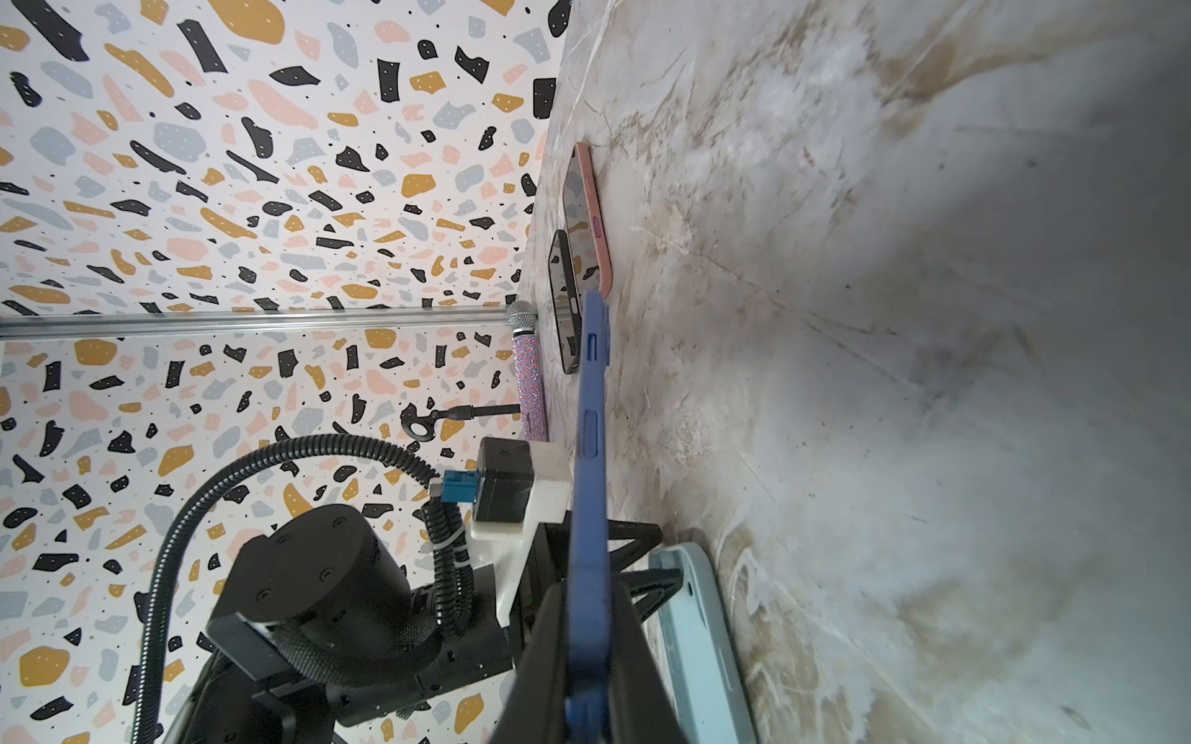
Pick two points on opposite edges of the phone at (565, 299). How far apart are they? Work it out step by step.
True size ≈ 15.4 cm
Edges: (557, 230), (574, 372)
Size in the image = √((574 - 557)² + (372 - 230)²) = 143 px
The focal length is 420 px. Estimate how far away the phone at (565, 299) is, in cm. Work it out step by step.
Depth = focal length · true size / size in the image = 420 · 15.4 / 143 = 45.2 cm
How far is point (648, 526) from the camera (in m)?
0.284
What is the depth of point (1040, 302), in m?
0.095
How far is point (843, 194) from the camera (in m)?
0.142
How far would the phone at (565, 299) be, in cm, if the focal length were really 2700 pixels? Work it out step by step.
Depth = focal length · true size / size in the image = 2700 · 15.4 / 143 = 290.8 cm
